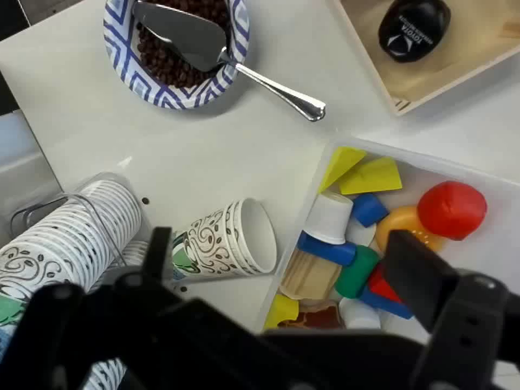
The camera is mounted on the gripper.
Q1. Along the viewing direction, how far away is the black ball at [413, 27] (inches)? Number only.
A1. 13.4

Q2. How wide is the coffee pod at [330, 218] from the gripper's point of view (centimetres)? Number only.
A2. 4.2

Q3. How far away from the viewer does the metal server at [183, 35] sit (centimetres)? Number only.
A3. 40.6

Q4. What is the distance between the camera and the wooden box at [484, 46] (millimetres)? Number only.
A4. 369

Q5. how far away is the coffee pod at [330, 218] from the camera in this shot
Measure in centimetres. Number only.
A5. 42.7

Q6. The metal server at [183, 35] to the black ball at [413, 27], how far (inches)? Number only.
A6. 8.3

